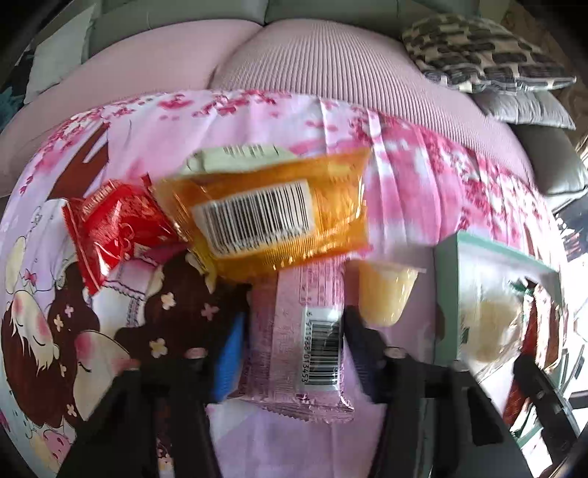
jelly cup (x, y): 386,294
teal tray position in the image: 447,294
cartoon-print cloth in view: true
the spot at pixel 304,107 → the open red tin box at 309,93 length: not found
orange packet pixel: 272,217
